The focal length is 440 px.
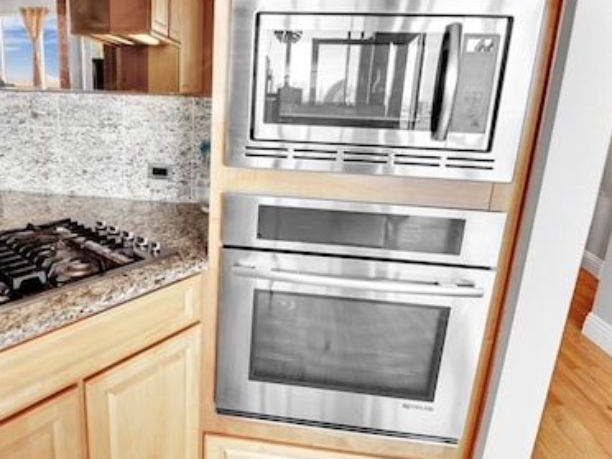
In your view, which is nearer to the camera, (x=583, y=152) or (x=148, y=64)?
(x=583, y=152)

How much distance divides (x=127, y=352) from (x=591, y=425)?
213cm

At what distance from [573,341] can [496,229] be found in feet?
6.88

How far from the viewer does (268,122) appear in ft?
3.74

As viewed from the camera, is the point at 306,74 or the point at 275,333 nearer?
the point at 306,74

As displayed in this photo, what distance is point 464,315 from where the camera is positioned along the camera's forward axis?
1.34 meters

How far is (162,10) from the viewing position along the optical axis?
1.54m

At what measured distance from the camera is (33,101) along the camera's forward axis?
1585 millimetres

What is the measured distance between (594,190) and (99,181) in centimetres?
164

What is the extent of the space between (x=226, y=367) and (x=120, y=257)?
47cm

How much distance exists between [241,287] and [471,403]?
76cm

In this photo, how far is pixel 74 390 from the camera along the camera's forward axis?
974mm

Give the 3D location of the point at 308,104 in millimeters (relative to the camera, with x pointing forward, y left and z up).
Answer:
(1136, 2, 325)

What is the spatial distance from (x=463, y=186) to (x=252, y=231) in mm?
569

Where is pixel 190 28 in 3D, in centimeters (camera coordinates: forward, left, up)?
(159, 45, 78)

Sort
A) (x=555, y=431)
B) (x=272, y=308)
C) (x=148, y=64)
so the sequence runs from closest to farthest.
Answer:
(x=272, y=308)
(x=148, y=64)
(x=555, y=431)

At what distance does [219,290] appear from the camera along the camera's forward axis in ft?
4.21

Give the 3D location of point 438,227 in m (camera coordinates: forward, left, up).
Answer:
(1.28, -0.34, 0.01)

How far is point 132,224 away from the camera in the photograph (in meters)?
1.45

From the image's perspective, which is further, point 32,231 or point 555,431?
point 555,431

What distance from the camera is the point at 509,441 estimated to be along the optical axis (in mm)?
1446

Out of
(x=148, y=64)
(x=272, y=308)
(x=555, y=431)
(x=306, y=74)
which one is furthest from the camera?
(x=555, y=431)

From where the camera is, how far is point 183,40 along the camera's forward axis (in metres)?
1.63
